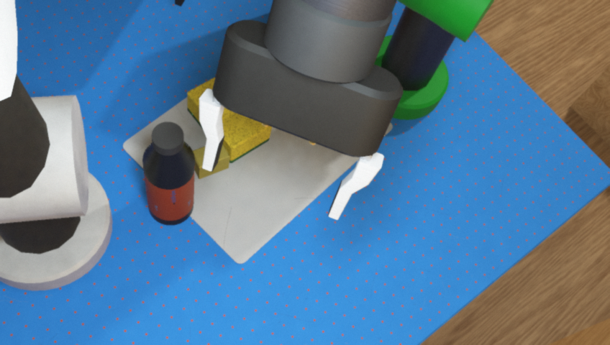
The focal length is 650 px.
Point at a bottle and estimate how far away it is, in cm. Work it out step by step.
Pixel: (169, 175)
Opposite edges: (144, 173), (194, 173)
Apparent size = 194 - 144 = 50 px
True size ~ 5.0 cm
Depth = focal length * true size / apparent size = 650 * 5.0 / 50 = 65.0 cm
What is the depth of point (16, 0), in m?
0.856
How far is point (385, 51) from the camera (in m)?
0.846
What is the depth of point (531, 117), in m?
0.908
